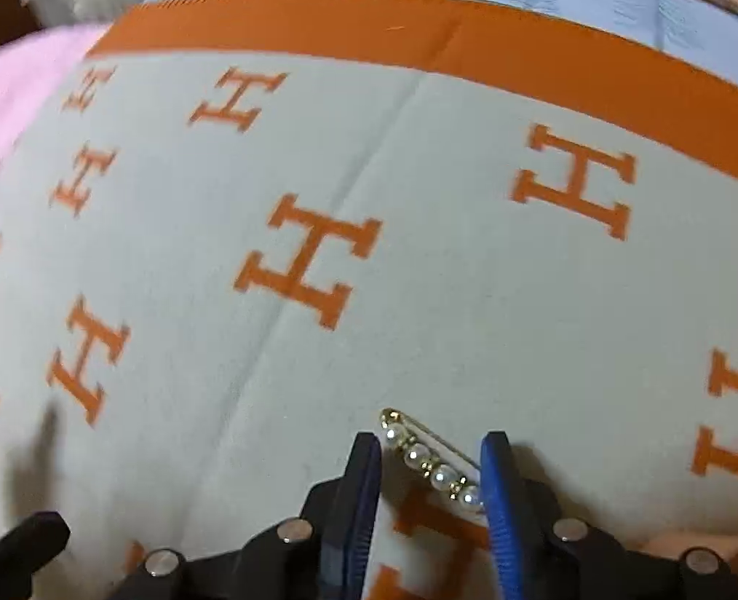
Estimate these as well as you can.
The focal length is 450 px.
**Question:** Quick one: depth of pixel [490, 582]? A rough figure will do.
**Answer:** About 11 cm from the camera.

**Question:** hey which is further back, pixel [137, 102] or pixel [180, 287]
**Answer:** Looks like pixel [137, 102].

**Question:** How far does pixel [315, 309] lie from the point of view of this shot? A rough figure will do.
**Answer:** Roughly 15 cm.

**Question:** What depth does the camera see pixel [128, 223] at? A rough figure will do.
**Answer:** 19 cm, roughly.

